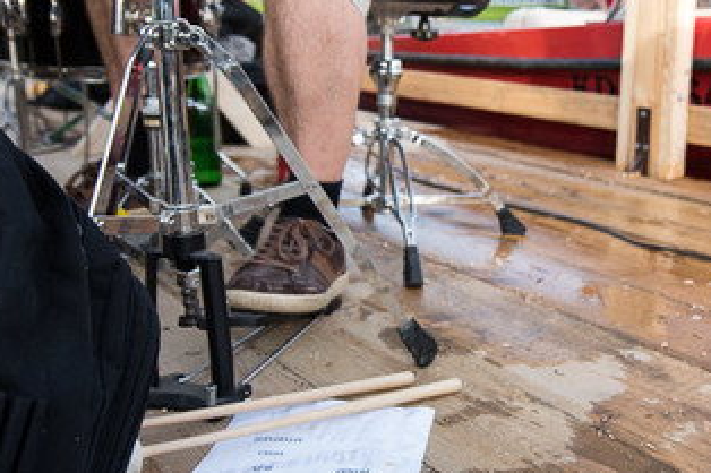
Work out how far the surface at 358,424 is from the camera's viewpoint. (in metres) Just the number. 0.924
camera to the sneaker @ 290,270 distance pls
(in metres) Just the number. 1.166
How far away does the drumstick on floor @ 311,417 sit from the point where this was shot? (in metres) Just the number. 0.904
